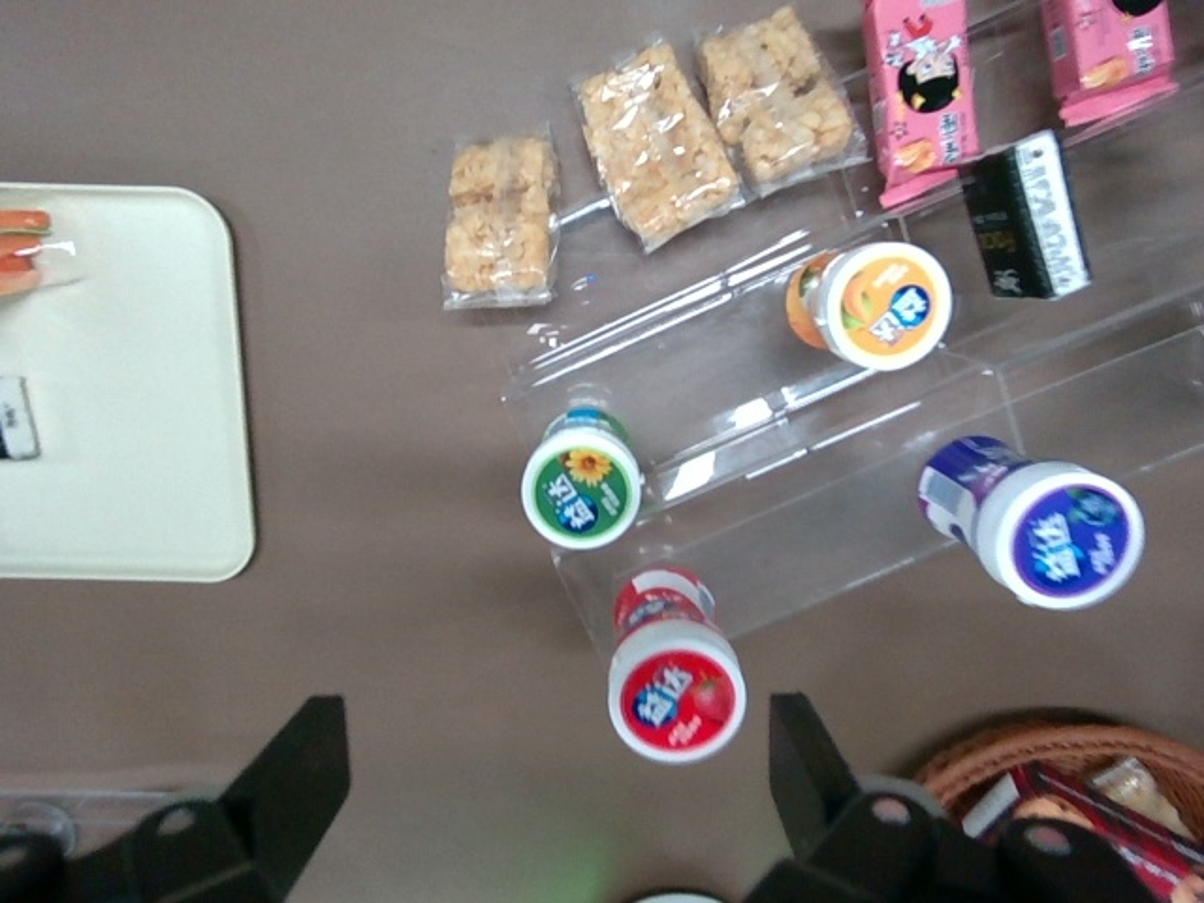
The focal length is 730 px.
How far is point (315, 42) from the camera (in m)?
0.45
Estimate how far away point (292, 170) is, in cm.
46.4
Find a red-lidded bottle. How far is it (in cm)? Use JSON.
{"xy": [678, 687], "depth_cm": 28.4}
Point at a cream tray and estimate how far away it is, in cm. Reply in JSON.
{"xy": [113, 377], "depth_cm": 49.0}
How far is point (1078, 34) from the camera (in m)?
0.38
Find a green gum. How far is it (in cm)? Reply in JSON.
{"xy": [586, 490], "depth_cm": 33.1}
